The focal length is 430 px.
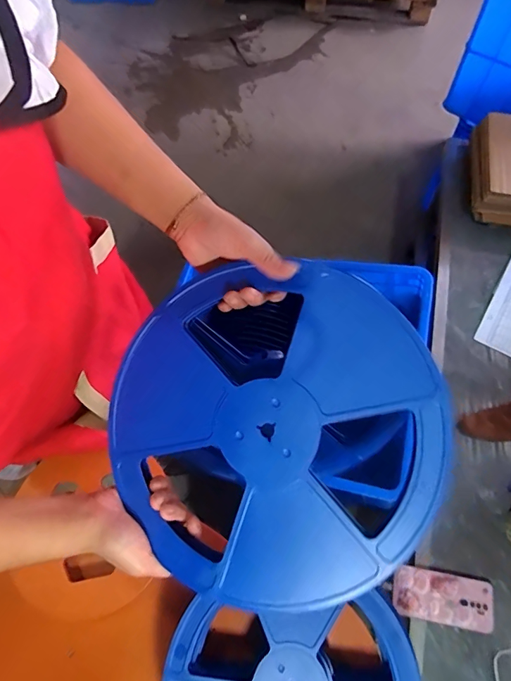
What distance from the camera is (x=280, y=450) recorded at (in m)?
0.41

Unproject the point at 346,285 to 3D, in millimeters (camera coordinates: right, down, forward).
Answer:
(85, -51, 401)

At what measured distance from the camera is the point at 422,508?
0.38 meters

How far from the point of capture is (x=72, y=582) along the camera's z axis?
669mm

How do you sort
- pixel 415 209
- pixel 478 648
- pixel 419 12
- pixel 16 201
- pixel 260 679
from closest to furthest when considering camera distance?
1. pixel 16 201
2. pixel 260 679
3. pixel 478 648
4. pixel 415 209
5. pixel 419 12

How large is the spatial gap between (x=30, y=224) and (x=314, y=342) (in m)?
0.26

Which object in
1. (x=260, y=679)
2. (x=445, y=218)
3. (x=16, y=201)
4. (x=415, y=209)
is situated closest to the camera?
(x=16, y=201)

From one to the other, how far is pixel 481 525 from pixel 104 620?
638mm

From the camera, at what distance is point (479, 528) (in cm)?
73.8

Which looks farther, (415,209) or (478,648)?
(415,209)

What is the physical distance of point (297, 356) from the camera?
0.41 meters

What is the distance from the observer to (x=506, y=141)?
937 millimetres

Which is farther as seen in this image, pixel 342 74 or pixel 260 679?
pixel 342 74

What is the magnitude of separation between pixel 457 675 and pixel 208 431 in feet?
1.93

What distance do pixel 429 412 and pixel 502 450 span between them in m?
0.53

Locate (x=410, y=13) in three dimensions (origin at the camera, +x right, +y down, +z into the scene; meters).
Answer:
(0.658, -1.389, 1.812)

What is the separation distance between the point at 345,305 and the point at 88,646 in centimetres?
63.6

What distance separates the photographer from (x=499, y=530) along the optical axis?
733 mm

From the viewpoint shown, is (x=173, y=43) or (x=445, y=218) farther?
(x=173, y=43)

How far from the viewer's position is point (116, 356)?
1.788 ft

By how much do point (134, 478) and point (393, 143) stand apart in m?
1.66

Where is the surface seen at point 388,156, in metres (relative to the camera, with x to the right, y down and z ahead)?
(0.500, -0.689, 1.600)

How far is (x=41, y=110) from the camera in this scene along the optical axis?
27.8 cm
